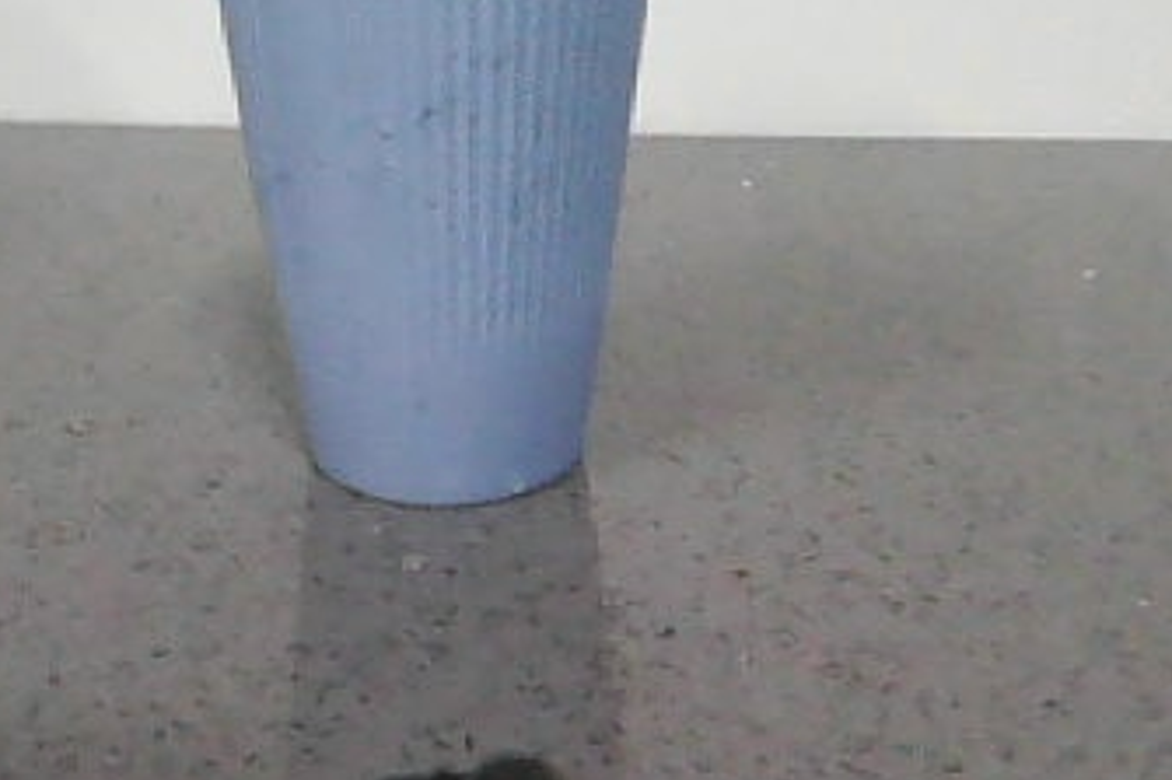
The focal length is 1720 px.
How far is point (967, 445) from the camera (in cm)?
35.6
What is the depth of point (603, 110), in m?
0.303
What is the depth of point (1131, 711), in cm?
27.0
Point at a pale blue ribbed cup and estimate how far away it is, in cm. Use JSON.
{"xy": [432, 19], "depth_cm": 27.9}
